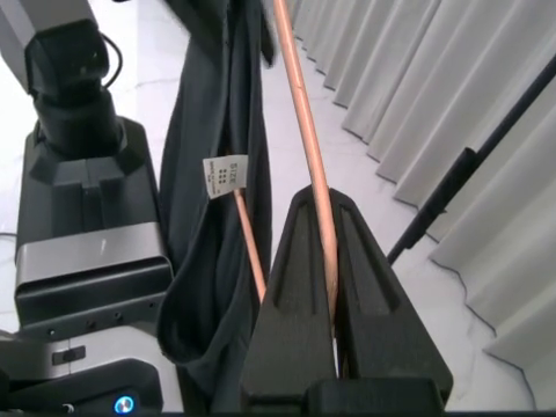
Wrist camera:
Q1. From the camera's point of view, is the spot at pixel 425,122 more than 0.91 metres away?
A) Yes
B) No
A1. A)

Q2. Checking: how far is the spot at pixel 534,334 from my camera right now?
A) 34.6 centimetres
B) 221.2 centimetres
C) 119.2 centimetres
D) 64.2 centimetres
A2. C)

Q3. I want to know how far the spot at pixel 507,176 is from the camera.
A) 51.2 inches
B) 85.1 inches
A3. A)

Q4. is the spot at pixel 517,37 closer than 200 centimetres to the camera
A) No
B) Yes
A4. B)

